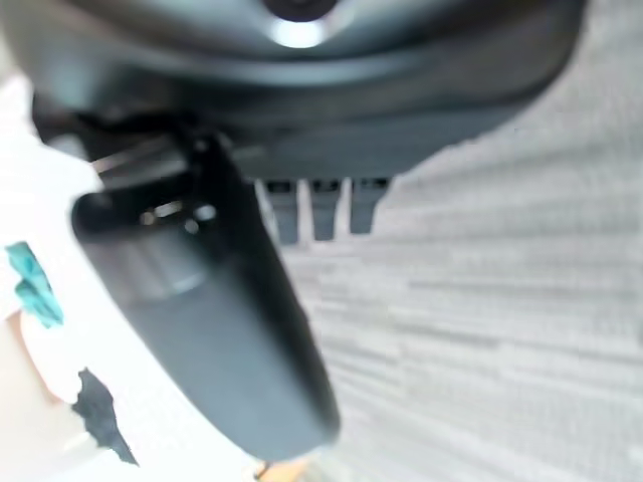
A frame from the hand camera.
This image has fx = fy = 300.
What's the depth to the surface at column 356, row 183?
[1] 0.066 m
[2] 0.035 m
[3] 0.125 m
[4] 0.018 m
[3] 0.125 m
Tell me if the surface at column 316, row 430 is beyond 0.045 m from the camera.
[1] Yes
[2] No
[1] Yes
How far from the camera would you say the surface at column 404, row 205 is?
[1] 0.416 m
[2] 1.237 m
[3] 0.717 m
[4] 2.132 m
[3] 0.717 m
For this image, is the surface at column 254, row 162 less than 0.2 m away from the camera?
[1] No
[2] Yes
[2] Yes
In this picture, how far from the camera is the surface at column 347, row 138?
[1] 0.066 m
[2] 0.194 m
[3] 0.094 m
[4] 0.135 m
[1] 0.066 m
Next, the distance between the surface at column 242, row 288 and the surface at column 389, row 270.
[1] 0.767 m
[2] 0.443 m
[3] 0.256 m
[4] 1.329 m
[1] 0.767 m
